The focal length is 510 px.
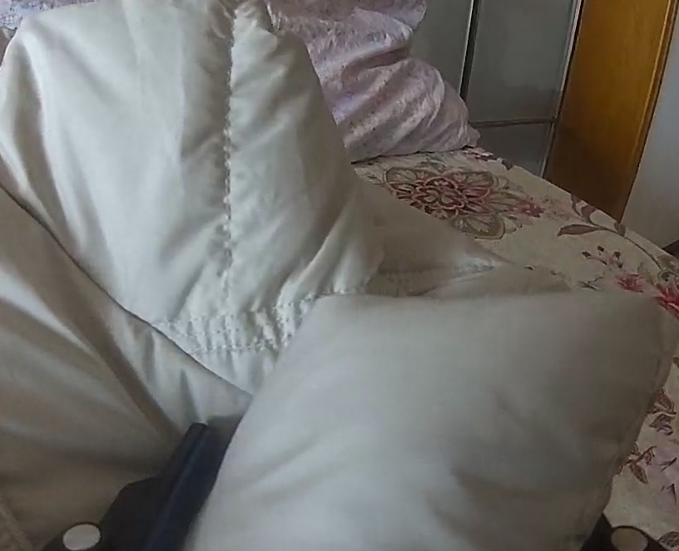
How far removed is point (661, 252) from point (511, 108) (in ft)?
3.54

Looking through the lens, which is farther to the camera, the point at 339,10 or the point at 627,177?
the point at 627,177

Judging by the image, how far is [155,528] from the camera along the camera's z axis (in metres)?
0.07

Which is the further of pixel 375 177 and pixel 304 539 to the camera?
pixel 375 177

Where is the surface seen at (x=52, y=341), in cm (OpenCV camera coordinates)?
(-6.7, 1.4, 10.5)

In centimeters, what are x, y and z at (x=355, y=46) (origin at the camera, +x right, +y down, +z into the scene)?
(1.5, -23.8, 49.1)

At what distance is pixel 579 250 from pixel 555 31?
1.22 metres

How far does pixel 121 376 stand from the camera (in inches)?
4.36

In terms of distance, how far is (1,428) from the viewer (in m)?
0.10

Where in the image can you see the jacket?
(49, 238)

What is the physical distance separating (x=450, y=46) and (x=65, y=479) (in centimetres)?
127.1

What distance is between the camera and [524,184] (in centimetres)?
52.3

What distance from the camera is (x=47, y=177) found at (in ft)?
0.39

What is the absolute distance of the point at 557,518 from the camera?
0.207 ft

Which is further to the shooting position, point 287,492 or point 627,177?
point 627,177

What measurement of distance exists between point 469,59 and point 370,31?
0.81m

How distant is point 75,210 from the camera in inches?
4.58

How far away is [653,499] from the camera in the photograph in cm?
20.1
